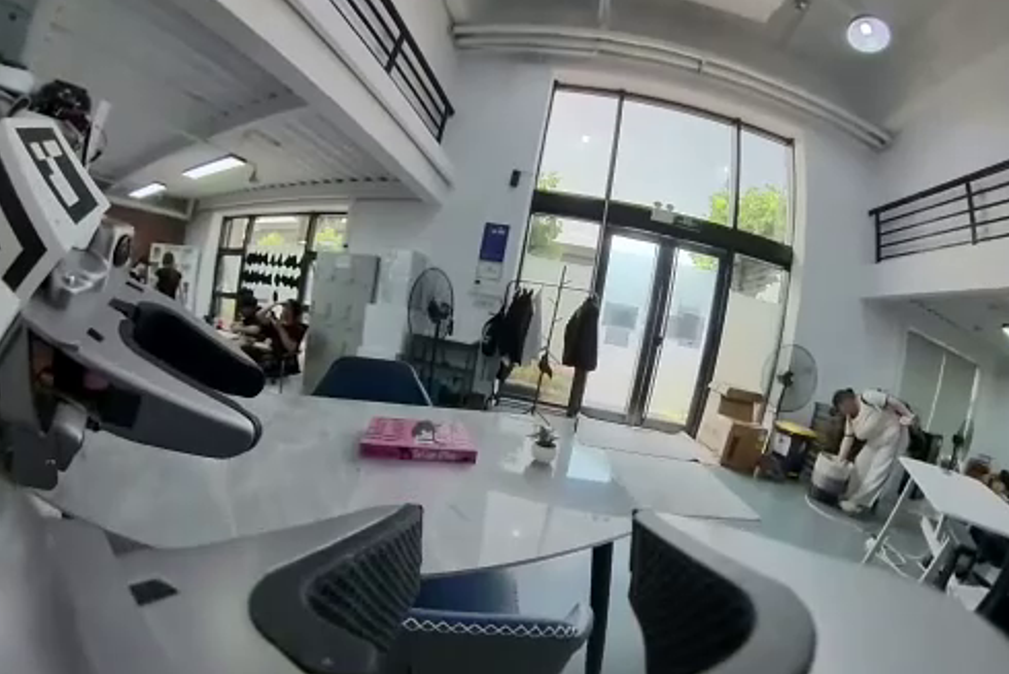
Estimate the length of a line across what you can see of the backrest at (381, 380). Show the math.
Actual span ≈ 35.4 cm
Edge pixels: (323, 375), (420, 384)
Span in pixels = sqrt((420 - 323)^2 + (384 - 375)^2) = 97 px
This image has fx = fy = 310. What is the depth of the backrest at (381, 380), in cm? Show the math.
Depth = focal length * actual span / span in pixels = 310 * 35.4 / 97 = 113.1 cm
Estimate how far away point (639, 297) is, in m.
3.749
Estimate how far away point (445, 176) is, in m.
3.385
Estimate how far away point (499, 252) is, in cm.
360.0
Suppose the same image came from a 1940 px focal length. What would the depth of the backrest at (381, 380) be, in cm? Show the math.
Depth = focal length * actual span / span in pixels = 1940 * 35.4 / 97 = 708.0 cm
